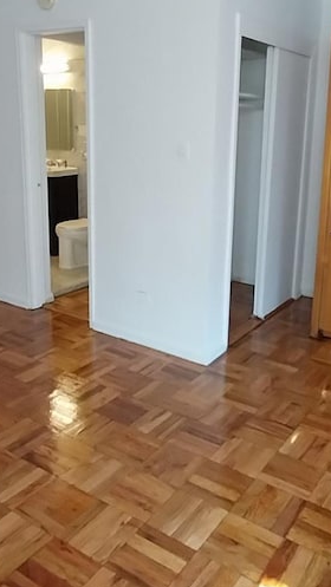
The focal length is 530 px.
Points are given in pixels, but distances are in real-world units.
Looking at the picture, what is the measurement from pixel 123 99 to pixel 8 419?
6.35 ft

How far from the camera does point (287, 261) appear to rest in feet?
13.8

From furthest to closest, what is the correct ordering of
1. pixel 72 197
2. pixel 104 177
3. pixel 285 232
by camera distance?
pixel 72 197 → pixel 285 232 → pixel 104 177

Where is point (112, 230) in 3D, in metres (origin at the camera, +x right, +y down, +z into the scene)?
(-0.34, -0.43, 3.49)

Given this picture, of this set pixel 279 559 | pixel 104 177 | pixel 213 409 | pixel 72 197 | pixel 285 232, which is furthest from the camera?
pixel 72 197

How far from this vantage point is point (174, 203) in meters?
3.13

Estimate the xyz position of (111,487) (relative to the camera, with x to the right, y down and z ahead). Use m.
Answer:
(-0.21, 0.78, 2.24)

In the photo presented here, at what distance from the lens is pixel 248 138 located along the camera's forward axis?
429 centimetres

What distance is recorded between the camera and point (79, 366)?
3.26 m

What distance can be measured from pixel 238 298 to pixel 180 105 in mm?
1901

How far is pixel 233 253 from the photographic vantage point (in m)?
4.81

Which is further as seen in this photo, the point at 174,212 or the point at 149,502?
the point at 174,212

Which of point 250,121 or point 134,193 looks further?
point 250,121

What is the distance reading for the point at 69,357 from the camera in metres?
3.39

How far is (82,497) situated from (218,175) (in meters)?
1.80

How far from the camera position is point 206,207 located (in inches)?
118

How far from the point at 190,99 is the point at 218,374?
1608mm

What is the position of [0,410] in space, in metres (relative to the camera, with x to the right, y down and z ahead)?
(-0.84, 0.58, 2.81)

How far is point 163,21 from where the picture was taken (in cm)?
284

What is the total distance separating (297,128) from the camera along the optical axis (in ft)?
12.6

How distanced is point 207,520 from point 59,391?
1.22 m

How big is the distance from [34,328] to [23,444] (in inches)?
55.6

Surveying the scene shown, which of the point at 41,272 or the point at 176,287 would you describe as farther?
the point at 41,272
